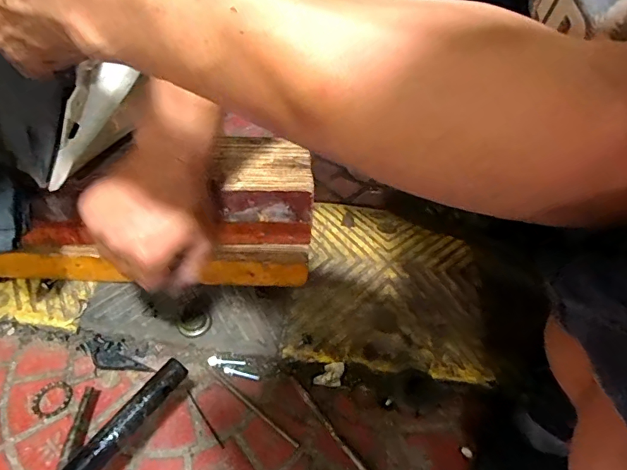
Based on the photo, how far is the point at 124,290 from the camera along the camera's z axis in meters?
0.552

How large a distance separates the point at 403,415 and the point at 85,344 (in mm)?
377

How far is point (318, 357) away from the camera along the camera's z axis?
510 mm

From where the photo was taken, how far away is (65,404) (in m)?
0.463

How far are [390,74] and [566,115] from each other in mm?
64

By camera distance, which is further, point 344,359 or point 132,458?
point 344,359

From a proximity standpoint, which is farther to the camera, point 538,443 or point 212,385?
point 212,385

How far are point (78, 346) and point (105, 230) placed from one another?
241mm

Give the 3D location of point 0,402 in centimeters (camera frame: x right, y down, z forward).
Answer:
(-33.5, 17.9, 45.9)

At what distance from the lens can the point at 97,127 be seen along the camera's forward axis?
1.301 ft

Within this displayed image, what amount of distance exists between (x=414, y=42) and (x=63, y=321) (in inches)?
20.56

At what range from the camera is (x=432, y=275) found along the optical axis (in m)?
0.586

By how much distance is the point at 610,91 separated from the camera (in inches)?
6.23

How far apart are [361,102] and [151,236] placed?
236mm

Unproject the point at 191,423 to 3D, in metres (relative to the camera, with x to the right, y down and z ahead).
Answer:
(-0.128, 0.198, 0.455)

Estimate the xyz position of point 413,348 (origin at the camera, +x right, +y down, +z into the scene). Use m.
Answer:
(0.117, 0.134, 0.519)

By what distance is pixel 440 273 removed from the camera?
586mm

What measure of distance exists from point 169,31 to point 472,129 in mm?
130

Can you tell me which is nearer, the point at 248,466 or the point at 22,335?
the point at 248,466

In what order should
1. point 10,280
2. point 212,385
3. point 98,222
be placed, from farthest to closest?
point 10,280
point 212,385
point 98,222

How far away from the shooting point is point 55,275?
54.7cm

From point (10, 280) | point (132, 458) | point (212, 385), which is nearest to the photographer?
point (132, 458)

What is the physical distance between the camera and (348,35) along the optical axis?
0.170 m
